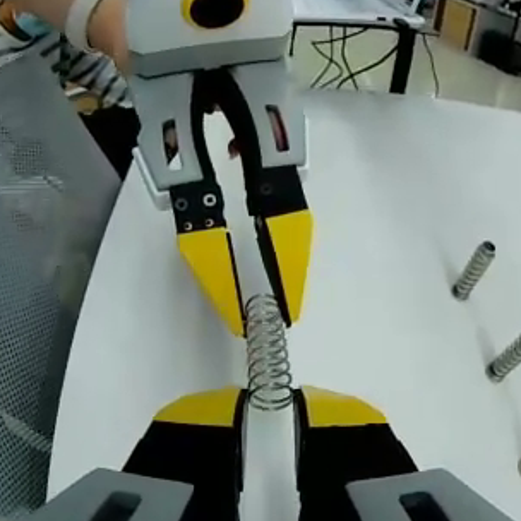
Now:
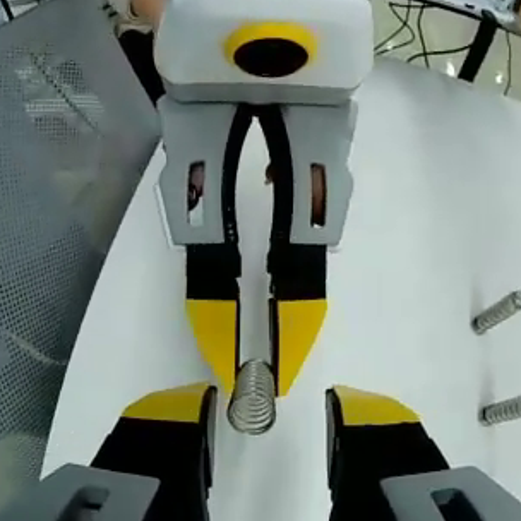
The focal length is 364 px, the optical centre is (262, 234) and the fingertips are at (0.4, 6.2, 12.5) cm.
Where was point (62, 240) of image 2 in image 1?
[36, 305]
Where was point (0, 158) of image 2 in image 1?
out of view
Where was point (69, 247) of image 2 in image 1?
[43, 312]
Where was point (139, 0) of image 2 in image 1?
[96, 27]
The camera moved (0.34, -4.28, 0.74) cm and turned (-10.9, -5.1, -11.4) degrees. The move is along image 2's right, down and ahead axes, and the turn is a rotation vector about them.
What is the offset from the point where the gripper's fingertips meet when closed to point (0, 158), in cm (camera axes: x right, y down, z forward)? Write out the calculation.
Match in image 1: out of view, so can't triangulate
Depth by eye ≈ 20.3 cm
Right of the camera ≈ -18.3 cm
Down from the camera ≈ -5.3 cm
From the fingertips = (right, down, depth) - fingertips = (-18.3, -5.3, 20.3) - (0.4, 6.2, 12.5) = (-18.7, -11.5, 7.8) cm
Would the fingertips close on that exact spot? no
